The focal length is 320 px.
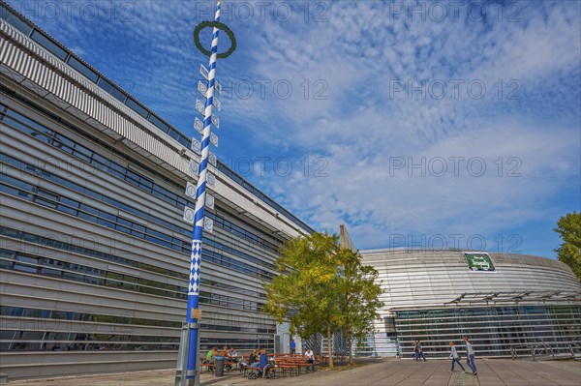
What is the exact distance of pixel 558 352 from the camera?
94.5ft

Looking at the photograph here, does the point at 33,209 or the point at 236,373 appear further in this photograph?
the point at 236,373

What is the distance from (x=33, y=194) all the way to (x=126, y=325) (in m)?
7.11

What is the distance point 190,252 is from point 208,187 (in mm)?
4389

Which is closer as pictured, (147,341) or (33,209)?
(33,209)

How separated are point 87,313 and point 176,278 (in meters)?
5.52

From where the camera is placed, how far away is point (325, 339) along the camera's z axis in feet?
117

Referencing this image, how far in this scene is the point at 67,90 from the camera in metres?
13.5

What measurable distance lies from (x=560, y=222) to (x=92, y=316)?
51107 mm

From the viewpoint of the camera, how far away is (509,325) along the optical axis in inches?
1192

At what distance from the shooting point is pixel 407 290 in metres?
48.4

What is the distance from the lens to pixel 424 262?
50875 mm

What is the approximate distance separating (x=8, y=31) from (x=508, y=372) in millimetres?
25246

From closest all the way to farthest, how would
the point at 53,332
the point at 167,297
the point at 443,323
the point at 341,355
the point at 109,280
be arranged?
the point at 53,332 → the point at 109,280 → the point at 167,297 → the point at 341,355 → the point at 443,323

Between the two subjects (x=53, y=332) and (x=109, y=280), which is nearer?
(x=53, y=332)

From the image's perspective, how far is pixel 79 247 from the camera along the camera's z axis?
1370 centimetres

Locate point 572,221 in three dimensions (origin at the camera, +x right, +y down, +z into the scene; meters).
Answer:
(34.81, 3.46, 39.50)

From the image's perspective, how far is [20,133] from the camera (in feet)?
40.2

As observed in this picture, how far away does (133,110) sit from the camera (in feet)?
56.6

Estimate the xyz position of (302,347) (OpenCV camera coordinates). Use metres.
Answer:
(1.25, 15.98, 33.03)

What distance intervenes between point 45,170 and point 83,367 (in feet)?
26.8

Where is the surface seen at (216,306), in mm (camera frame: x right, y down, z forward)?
(-5034, 7699, 21766)

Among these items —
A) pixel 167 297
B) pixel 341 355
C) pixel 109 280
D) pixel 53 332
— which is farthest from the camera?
pixel 341 355
